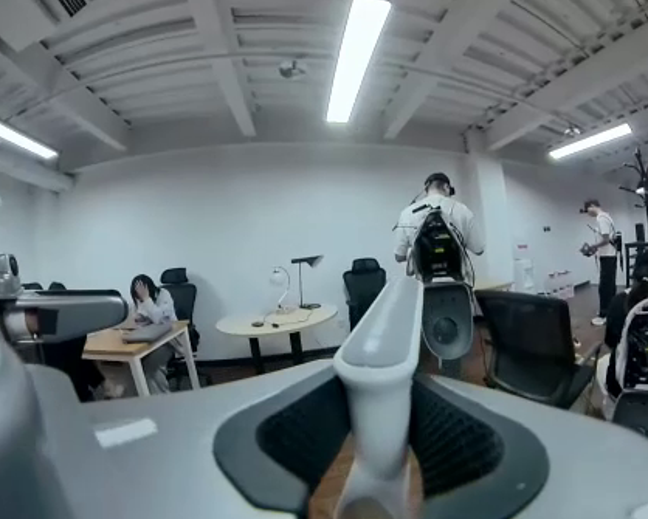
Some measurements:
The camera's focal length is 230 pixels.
Camera distance of point (482, 298)? Roughly is fine. Reply in plain English.
0.9 m.

From the camera, how far is point (484, 59)? Roughly is fine. Reply in plain English.
Roughly 1.4 m.

For this image, determine the depth of point (551, 67). Roughly is fine. Reply in plain English.
1.2 m, roughly.

What's the camera depth reading for point (352, 157)? Roughly is fine. Reply in plain English.
2.7 m from the camera.

What is the Euclidean distance between point (482, 298) and point (473, 157)? Roughly is fine. Reply in plain English.
Estimated: 2.7 m.

Tell me if point (242, 208) is nearer to the camera than 5.8 m. (Y/N)
Y

What's the depth to point (377, 250)? Roughly is fine. Reply in plain English.
Looks like 2.8 m.

please estimate depth for point (473, 157)
Roughly is fine. Reply in plain English.
Approximately 2.7 m.

